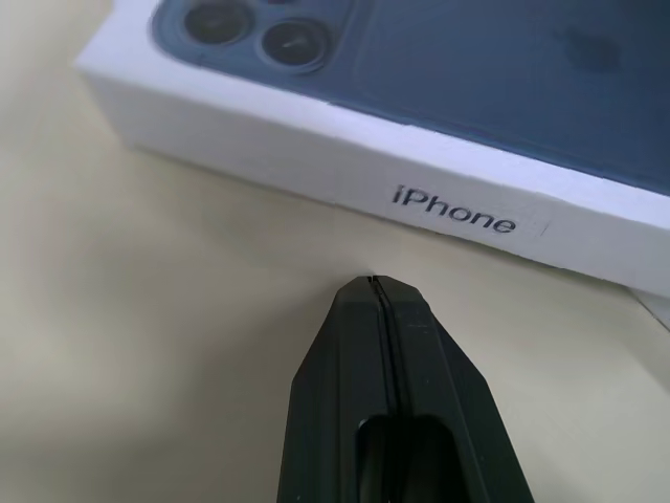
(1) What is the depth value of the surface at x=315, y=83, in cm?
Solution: 8.1
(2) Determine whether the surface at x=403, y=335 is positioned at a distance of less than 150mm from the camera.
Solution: yes
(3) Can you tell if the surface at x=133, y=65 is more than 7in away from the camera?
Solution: no
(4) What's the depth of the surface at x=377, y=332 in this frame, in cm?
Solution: 6.9
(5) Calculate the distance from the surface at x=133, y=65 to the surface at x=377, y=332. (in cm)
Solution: 6.8
